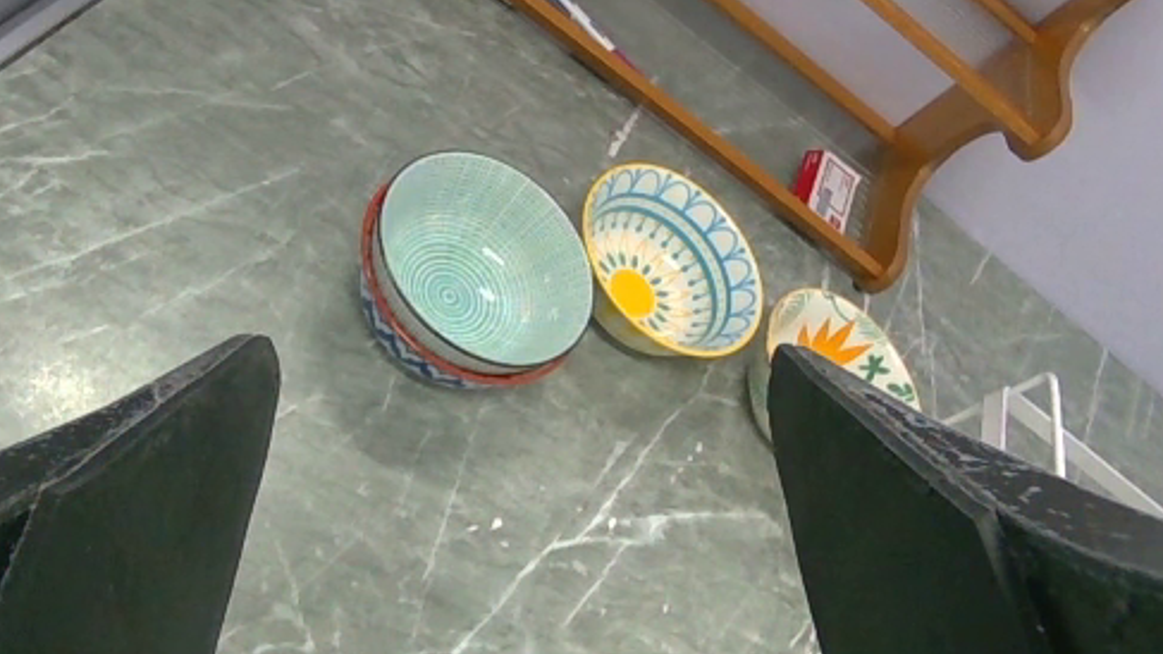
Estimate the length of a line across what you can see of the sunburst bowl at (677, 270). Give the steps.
True span ≈ 11.0 cm
Opposite edges: (658, 167), (686, 353)
Span in pixels = √((686 − 658)² + (353 − 167)²) = 188 px
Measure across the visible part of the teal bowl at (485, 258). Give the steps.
True span ≈ 11.3 cm
Opposite edges: (398, 174), (572, 348)
Span in pixels = √((572 − 398)² + (348 − 174)²) = 246 px
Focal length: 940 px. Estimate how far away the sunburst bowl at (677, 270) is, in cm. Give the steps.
Depth = focal length × true span / span in pixels = 940 × 11.0 / 188 = 55.0 cm
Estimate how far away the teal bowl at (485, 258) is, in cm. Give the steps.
Depth = focal length × true span / span in pixels = 940 × 11.3 / 246 = 43.2 cm
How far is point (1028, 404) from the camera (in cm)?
52.7
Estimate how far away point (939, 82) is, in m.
0.75
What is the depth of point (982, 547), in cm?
7.9
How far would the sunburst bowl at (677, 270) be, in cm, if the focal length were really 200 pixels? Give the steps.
Depth = focal length × true span / span in pixels = 200 × 11.0 / 188 = 11.7 cm
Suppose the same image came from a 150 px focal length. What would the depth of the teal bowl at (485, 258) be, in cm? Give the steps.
Depth = focal length × true span / span in pixels = 150 × 11.3 / 246 = 6.9 cm
